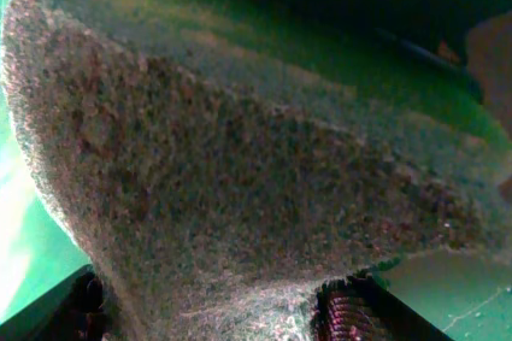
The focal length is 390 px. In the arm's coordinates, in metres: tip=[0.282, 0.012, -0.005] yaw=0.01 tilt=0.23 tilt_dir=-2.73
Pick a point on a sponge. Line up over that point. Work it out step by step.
Sponge: at (230, 160)
Spot straight below the gripper: (217, 287)
Offset right in the picture ≈ 0.005 m
Offset up in the picture ≈ 0.045 m
Picture right, in the arm's axes = (cos(yaw), sin(yaw)) = (cos(0.01), sin(0.01)) = (1.000, 0.010)
Picture up, in the arm's axes = (-sin(yaw), cos(yaw)) = (-0.010, 1.000)
Move = offset right × picture right + offset up × picture up = 0.005 × (1.000, 0.010) + 0.045 × (-0.010, 1.000) = (0.005, 0.045) m
Goal = tip + move = (0.282, 0.012) + (0.005, 0.045) = (0.287, 0.057) m
Length of the move = √(0.005² + 0.045²) = 0.045 m
Lined up to begin with (within 0.02 m)? 0.045 ≥ 0.02, so no
